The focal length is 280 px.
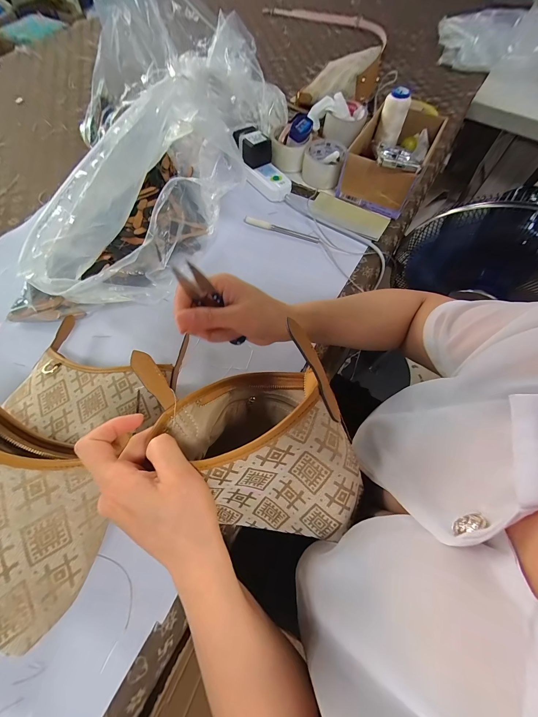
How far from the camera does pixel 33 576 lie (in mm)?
219

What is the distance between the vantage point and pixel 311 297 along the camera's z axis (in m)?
0.525

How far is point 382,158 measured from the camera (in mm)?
468

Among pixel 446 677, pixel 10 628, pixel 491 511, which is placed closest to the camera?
pixel 446 677

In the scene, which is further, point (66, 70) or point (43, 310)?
point (66, 70)

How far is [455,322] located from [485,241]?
319 millimetres

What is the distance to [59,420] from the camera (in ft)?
1.004

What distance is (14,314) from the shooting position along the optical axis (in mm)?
428

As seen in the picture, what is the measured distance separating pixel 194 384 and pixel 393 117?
25.08 inches

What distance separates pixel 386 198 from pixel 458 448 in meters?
0.482

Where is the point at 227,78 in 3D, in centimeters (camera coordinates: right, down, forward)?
(-8.7, -58.3, 57.7)

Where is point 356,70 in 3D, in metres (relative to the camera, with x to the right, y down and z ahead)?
(0.203, -0.667, 0.643)

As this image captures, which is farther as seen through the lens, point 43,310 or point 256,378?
point 43,310

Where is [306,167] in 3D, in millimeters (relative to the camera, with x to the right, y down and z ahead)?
(76, -393, 571)

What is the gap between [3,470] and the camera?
0.220m

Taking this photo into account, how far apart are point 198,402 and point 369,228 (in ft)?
1.542

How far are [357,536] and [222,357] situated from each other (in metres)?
0.277

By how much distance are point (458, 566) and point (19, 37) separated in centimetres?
257.6

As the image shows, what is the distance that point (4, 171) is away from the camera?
0.589 m

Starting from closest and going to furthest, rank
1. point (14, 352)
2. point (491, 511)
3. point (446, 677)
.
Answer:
point (446, 677)
point (491, 511)
point (14, 352)

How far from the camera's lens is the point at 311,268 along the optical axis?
0.516 m

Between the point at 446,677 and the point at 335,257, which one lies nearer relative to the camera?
the point at 446,677

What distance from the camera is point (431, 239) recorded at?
0.534 metres
